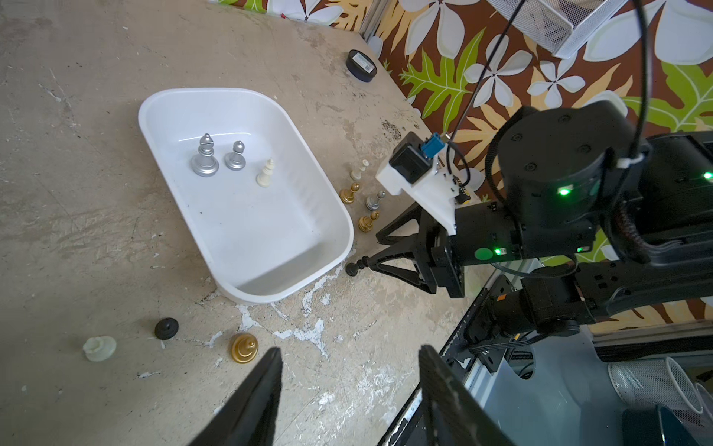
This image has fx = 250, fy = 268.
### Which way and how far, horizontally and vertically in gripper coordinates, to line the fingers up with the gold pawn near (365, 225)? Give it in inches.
right: 0.7 in; down: 4.0 in

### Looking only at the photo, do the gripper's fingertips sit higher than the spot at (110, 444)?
yes

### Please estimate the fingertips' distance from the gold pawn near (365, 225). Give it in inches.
12.1 in

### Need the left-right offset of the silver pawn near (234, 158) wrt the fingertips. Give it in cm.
left: 15.8 cm

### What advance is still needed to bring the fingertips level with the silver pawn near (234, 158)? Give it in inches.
10.5 in

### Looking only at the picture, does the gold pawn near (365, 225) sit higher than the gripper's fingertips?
yes

